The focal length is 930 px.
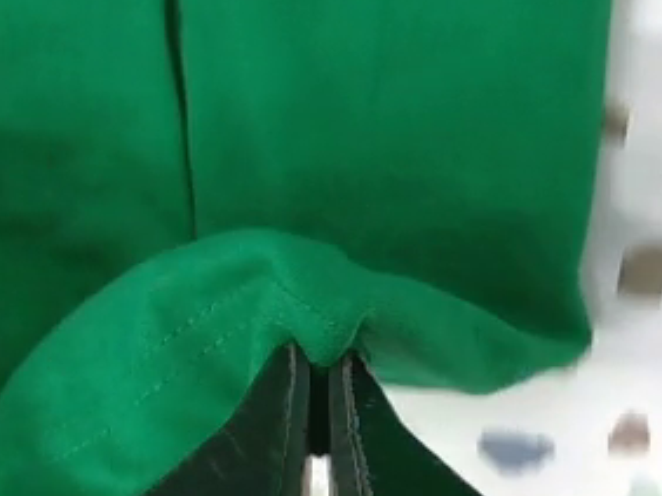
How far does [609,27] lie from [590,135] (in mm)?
22

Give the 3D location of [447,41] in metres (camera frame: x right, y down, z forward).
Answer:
(0.025, -0.044, 0.199)

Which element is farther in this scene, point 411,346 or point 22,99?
point 22,99

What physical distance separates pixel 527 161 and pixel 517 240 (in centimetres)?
1.8

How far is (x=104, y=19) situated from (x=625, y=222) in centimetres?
13.7

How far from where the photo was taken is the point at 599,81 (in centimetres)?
19.0

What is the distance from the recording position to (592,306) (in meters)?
0.212

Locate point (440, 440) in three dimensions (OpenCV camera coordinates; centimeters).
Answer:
(2.9, 5.1, 24.4)

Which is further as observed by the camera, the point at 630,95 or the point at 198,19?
the point at 198,19

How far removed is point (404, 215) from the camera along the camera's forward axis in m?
0.215

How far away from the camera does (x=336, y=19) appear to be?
0.684ft

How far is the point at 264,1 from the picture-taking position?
0.213 meters

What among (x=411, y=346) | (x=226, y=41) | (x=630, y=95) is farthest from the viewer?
(x=226, y=41)

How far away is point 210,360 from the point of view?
0.166 metres

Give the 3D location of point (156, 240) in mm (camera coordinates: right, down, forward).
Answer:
(-47, -2, 248)

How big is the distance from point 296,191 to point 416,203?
3.1cm

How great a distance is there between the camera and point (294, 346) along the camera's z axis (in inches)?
5.72

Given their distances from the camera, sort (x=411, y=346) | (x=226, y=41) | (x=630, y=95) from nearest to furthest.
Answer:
1. (x=411, y=346)
2. (x=630, y=95)
3. (x=226, y=41)

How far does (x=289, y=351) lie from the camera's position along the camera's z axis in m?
0.141

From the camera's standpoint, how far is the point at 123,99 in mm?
240

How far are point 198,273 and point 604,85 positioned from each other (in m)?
0.092

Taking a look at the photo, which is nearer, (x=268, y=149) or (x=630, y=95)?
(x=630, y=95)

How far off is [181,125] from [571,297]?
0.105m
